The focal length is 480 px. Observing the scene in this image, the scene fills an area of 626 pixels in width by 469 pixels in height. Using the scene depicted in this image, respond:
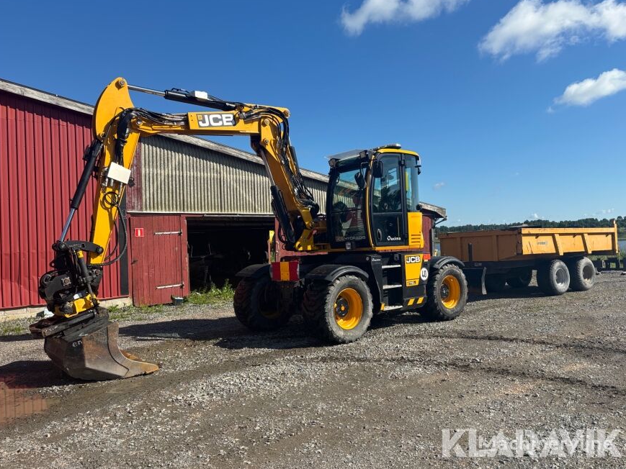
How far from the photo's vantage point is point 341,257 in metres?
8.78

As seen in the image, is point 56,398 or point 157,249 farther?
point 157,249

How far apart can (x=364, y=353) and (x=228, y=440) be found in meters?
3.20

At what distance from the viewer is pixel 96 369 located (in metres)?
5.78

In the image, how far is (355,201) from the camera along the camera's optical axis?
28.9 ft

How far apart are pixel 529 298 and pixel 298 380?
363 inches

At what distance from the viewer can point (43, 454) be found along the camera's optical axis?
3.95 meters

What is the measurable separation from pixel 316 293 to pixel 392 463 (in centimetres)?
399

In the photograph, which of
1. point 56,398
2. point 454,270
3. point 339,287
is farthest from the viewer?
point 454,270

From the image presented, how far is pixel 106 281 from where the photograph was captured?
12242 millimetres

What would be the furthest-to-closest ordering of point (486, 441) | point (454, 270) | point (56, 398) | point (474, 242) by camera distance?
point (474, 242) → point (454, 270) → point (56, 398) → point (486, 441)

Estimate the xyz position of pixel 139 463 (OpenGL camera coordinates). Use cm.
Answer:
(-135, -178, -375)

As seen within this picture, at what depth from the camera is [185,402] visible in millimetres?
5041

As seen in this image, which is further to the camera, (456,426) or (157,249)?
(157,249)

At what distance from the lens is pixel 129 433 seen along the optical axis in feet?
14.2

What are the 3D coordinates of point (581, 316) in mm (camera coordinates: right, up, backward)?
(5329, -1635, -9515)

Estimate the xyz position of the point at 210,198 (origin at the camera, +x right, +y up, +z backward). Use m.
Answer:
(-3.05, 1.06, -14.38)

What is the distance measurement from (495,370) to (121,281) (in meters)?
9.85

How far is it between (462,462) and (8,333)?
9268 millimetres

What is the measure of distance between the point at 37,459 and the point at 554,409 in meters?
4.61

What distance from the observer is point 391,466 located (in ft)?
11.9

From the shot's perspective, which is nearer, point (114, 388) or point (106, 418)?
point (106, 418)

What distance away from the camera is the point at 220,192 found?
14594 mm
